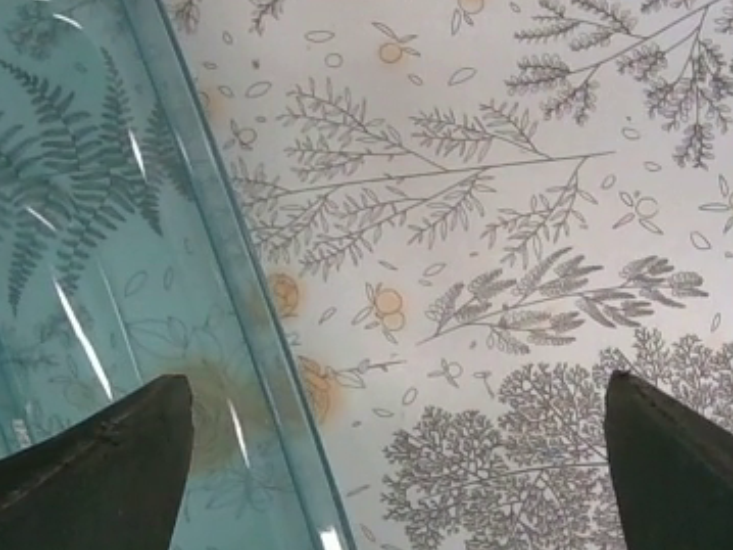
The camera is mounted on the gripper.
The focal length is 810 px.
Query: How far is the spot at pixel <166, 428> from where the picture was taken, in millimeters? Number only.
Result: 135
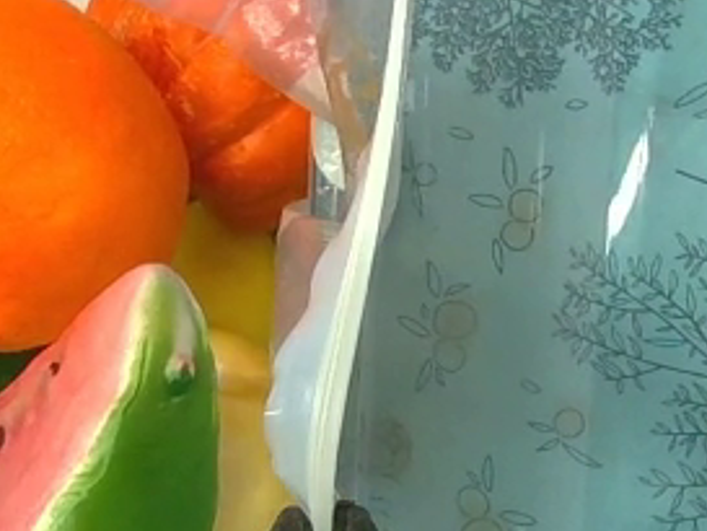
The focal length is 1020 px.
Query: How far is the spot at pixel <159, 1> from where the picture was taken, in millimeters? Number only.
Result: 225
